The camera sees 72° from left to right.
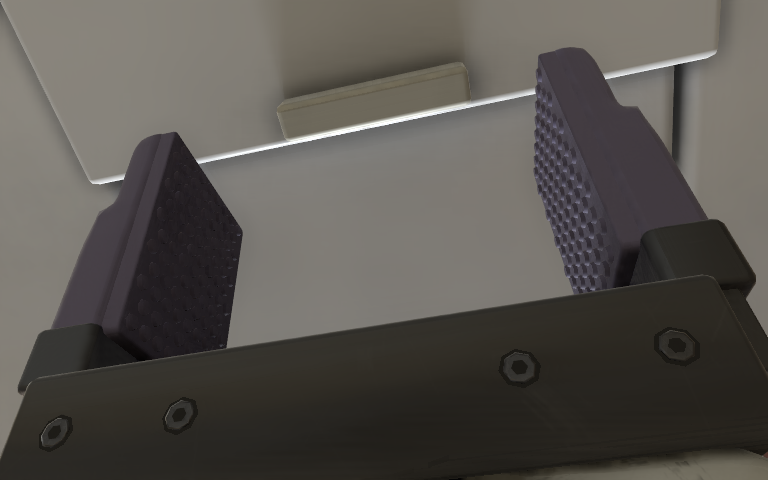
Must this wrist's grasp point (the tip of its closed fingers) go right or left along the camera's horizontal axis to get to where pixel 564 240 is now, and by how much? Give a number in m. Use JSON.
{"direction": "right", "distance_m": 0.043}

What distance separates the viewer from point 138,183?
0.109 m

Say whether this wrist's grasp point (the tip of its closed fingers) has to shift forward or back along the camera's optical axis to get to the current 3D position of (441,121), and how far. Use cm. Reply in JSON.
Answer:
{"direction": "forward", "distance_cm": 5.1}

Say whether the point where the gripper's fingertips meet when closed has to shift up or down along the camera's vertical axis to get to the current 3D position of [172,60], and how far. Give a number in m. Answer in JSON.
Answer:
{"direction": "up", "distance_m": 0.037}

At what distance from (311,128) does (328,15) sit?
0.034m

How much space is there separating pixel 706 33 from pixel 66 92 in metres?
0.204

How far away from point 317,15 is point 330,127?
0.111 feet

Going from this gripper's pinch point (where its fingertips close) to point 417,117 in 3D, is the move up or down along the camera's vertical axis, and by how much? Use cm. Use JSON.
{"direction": "up", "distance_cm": 2.0}

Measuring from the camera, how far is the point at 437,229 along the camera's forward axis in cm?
20.0

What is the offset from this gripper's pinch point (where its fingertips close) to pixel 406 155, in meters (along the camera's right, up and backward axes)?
(0.012, 0.009, -0.057)

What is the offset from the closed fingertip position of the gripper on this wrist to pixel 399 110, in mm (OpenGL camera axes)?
(9, 19, -31)

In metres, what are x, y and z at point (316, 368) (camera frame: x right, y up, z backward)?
(-0.009, -0.017, -0.068)

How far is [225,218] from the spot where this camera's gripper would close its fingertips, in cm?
4.2

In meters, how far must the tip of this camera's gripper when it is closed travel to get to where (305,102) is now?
0.043

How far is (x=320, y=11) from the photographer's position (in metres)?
0.160

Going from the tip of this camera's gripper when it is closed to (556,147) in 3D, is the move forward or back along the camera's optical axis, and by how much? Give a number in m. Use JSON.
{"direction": "back", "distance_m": 0.025}

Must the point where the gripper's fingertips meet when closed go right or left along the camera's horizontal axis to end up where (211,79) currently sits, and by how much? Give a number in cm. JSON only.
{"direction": "left", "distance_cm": 5.2}

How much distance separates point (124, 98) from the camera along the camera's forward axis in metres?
0.174

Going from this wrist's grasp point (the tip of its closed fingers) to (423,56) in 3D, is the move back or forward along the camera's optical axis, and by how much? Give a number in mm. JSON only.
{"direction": "forward", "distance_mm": 35}

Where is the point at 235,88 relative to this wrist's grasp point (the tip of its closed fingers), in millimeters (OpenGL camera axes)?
(-45, 29, -42)
